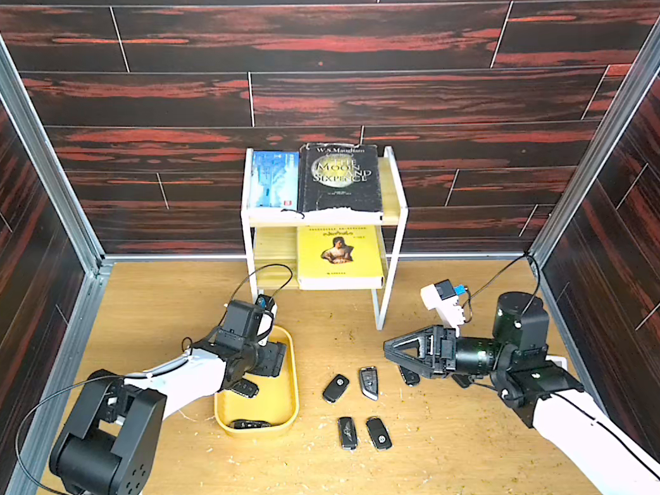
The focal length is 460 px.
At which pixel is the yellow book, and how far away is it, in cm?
(329, 257), 96.6 cm
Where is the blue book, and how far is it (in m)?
(278, 190), 0.863 m
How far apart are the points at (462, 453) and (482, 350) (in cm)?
33.1
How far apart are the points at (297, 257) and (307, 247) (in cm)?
3.7
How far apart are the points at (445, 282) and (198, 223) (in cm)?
67.5
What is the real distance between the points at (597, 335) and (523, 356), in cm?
54.2
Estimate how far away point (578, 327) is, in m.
1.093
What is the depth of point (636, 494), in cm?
45.4
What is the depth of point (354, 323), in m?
1.101
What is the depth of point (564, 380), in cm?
60.0
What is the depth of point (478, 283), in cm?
71.4
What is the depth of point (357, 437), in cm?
91.6
